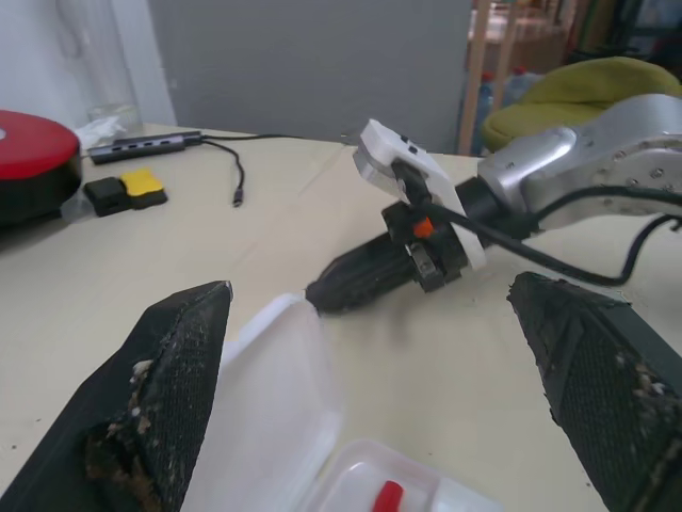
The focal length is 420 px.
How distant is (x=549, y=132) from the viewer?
0.891 feet

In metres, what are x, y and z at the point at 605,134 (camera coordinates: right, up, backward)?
(0.154, 0.073, -0.244)

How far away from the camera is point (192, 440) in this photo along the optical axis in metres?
0.075

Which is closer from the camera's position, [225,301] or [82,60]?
[225,301]

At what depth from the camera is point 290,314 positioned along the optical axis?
0.603 ft

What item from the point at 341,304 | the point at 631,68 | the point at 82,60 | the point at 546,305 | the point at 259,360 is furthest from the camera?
the point at 631,68

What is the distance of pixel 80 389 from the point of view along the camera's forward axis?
62 millimetres

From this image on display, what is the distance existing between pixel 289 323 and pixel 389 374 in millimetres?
110

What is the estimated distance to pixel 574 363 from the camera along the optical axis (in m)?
0.077

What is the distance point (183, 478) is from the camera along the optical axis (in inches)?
2.80

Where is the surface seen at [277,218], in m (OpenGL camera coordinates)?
(-0.067, 0.044, -0.448)

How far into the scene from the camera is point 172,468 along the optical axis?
66 mm

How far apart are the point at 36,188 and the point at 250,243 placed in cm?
20.1

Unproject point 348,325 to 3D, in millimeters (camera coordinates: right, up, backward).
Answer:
(5, -48, -308)

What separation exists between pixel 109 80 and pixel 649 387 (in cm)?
74.0

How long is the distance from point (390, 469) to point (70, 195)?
40.9cm

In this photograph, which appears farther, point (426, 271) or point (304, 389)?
point (426, 271)

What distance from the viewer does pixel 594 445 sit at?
7.2cm

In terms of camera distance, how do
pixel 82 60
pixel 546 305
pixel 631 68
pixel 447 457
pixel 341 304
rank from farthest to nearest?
1. pixel 631 68
2. pixel 82 60
3. pixel 341 304
4. pixel 447 457
5. pixel 546 305

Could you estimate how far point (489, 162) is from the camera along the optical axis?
0.281 m

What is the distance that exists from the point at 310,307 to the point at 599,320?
13.8 centimetres

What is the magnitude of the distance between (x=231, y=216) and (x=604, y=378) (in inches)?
16.71

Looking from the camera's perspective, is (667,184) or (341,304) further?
(341,304)
